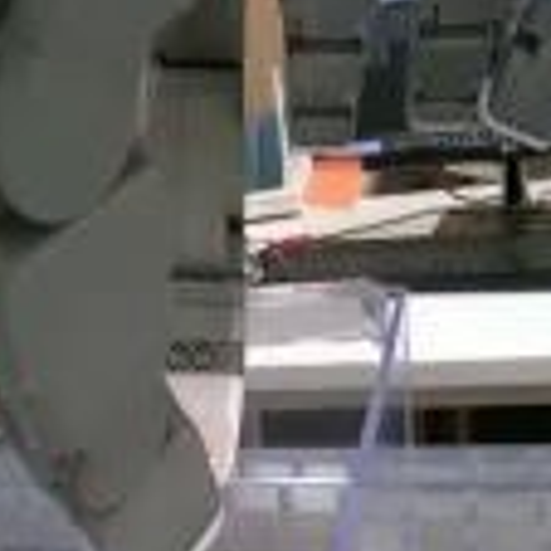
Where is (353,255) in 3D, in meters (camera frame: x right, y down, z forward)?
(0.096, -0.017, 0.828)

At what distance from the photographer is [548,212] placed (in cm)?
89.1

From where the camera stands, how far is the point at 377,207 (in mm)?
1175

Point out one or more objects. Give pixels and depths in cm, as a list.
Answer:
- keyboard (465, 255): 76.1 cm

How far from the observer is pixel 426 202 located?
3.647 feet

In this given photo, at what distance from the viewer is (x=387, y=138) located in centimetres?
92.9

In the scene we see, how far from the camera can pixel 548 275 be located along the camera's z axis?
676mm

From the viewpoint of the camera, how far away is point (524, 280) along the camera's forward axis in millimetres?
682

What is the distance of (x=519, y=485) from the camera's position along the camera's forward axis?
0.815 feet

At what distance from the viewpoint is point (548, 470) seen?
0.836ft

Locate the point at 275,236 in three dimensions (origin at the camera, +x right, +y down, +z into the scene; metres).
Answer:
(0.000, -0.043, 1.046)
